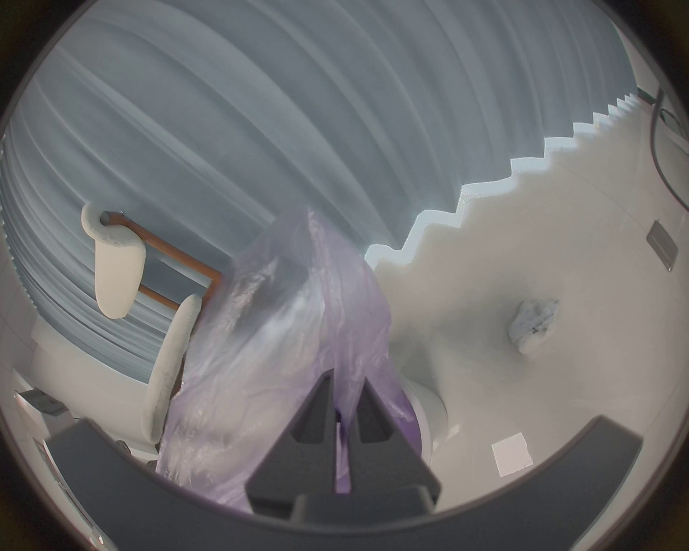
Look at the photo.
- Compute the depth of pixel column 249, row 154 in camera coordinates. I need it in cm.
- 37cm
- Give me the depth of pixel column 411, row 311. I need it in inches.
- 20in
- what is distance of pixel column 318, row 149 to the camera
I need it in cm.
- 35cm
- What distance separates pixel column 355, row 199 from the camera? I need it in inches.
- 18in
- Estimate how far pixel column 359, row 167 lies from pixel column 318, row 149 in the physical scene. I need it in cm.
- 11cm
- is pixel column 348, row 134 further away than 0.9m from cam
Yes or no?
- no
